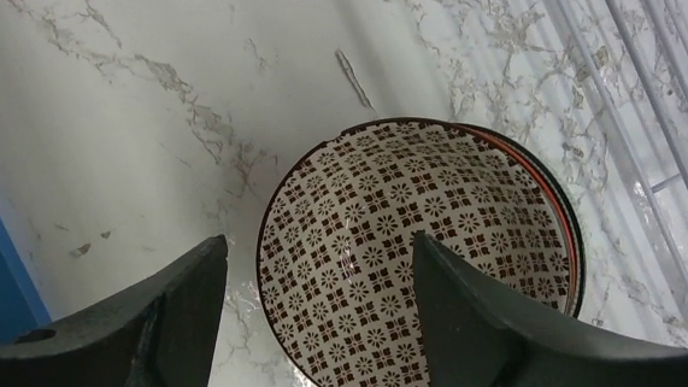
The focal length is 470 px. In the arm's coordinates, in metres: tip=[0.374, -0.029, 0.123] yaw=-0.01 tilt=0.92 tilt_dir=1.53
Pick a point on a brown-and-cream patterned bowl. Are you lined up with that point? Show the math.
Brown-and-cream patterned bowl: pixel (321, 217)
Where the gripper would land if lowered vertically: (316, 234)
Offset right in the picture ≈ 0.002 m
Offset up in the picture ≈ 0.008 m
Picture right, in the arm's axes = (cos(yaw), sin(yaw)) = (cos(-0.01), sin(-0.01)) = (1.000, -0.010)
Picture up, in the arm's axes = (-sin(yaw), cos(yaw)) = (0.010, 1.000)
Move = offset right * picture right + offset up * picture up = 0.002 * (1.000, -0.010) + 0.008 * (0.010, 1.000) = (0.002, 0.008) m
New position = tip + move = (0.374, -0.029) + (0.002, 0.008) = (0.376, -0.021) m
Length of the move = sqrt(0.002^2 + 0.008^2) = 0.008 m
Lined up (within 0.02 m)? 0.008 < 0.02, so yes
